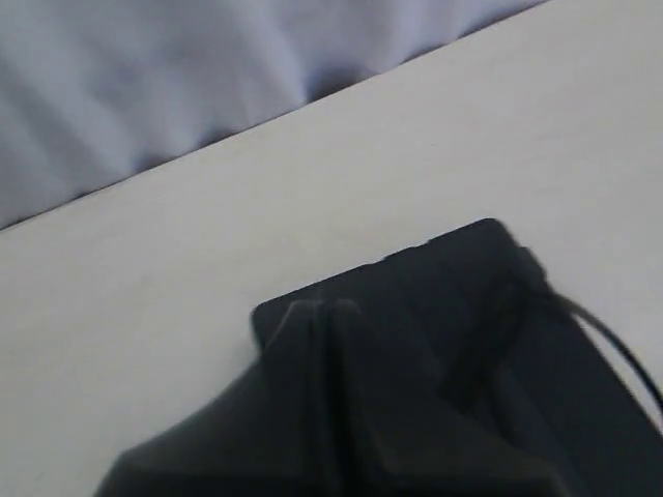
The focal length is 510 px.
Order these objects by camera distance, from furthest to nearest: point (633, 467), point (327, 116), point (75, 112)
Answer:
point (327, 116) → point (75, 112) → point (633, 467)

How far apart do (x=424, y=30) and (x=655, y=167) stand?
0.27 metres

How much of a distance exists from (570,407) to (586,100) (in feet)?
1.14

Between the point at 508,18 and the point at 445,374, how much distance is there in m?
0.47

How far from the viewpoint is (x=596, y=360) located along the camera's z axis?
33.9 cm

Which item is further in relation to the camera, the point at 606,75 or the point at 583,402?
the point at 606,75

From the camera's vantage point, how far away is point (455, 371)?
1.123 ft

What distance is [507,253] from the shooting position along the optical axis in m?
0.38

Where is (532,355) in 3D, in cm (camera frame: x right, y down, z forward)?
(13.6, 8.7, 34.4)

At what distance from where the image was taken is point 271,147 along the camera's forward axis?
1.750 feet

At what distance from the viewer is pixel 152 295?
1.483ft

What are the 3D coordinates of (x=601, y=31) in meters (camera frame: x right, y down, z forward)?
(0.316, -0.226, 0.599)

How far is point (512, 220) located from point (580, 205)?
6.5 cm

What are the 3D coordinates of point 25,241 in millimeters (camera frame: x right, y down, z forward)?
(-290, 16, 490)

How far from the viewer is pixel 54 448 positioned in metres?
0.39

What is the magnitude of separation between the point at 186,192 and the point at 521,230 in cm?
32.1

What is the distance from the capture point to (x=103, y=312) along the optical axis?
447 millimetres

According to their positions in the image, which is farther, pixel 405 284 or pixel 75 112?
pixel 75 112

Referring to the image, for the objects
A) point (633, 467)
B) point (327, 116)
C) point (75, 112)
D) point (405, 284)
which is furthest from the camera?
point (327, 116)

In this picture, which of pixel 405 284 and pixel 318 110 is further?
pixel 318 110

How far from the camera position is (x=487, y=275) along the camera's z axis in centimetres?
37.5

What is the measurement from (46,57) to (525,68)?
0.47 meters

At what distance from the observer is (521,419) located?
325mm
